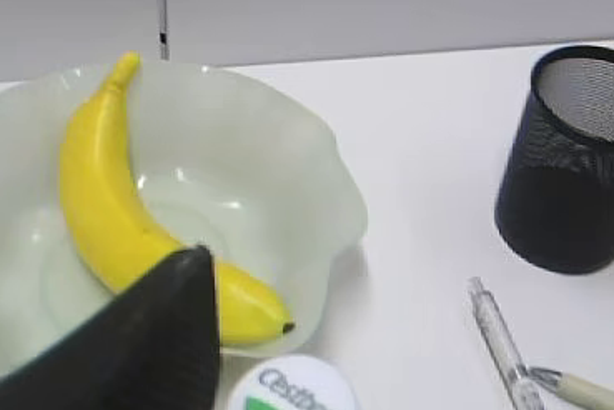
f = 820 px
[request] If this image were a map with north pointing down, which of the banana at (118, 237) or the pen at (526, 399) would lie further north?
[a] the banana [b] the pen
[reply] b
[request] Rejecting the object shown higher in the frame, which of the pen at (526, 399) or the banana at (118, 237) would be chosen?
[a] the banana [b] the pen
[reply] b
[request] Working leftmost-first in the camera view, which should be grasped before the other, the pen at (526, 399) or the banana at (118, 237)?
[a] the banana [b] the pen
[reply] a
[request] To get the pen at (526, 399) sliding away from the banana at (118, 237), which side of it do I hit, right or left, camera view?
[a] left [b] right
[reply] a
